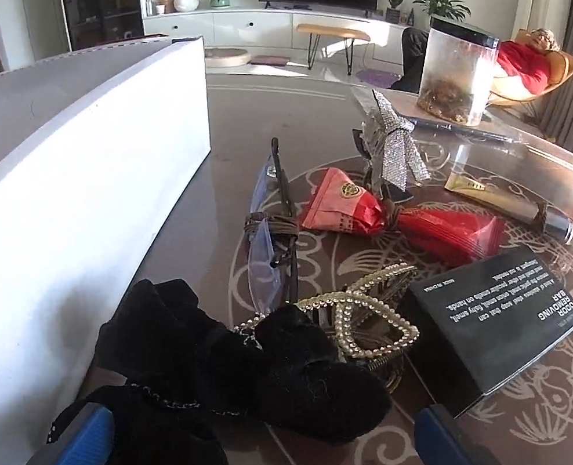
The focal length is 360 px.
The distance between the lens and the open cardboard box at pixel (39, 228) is 94 mm.
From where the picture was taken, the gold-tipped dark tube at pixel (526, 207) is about 238 mm away.
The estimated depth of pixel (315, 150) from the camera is 294 mm.
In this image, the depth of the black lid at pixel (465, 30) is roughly 306 mm.
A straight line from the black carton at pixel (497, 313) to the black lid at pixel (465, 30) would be 328 mm long.
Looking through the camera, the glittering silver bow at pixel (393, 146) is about 220 mm away.
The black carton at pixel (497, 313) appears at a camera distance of 130 mm.
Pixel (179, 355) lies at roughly 107 mm from the camera.
